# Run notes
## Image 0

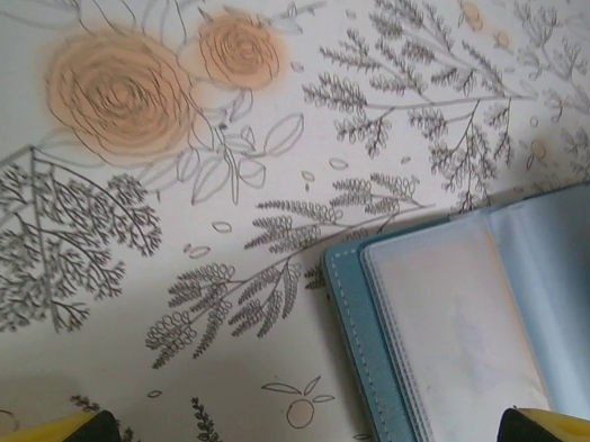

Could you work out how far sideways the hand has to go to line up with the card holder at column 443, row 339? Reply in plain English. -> From here, 0.043 m to the right.
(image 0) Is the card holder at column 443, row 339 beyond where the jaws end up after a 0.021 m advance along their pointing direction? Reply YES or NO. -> YES.
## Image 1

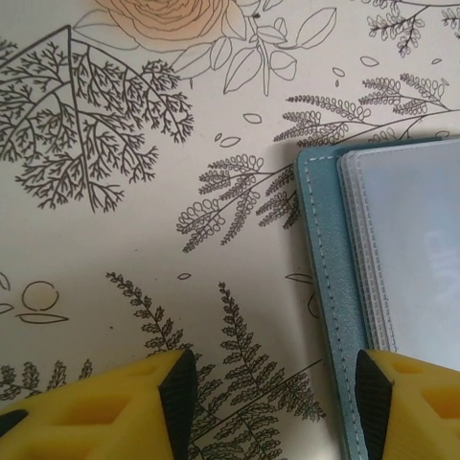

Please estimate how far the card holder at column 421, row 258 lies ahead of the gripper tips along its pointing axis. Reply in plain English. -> 0.027 m ahead.
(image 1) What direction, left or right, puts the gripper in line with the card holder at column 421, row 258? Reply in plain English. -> Confirmed: right.
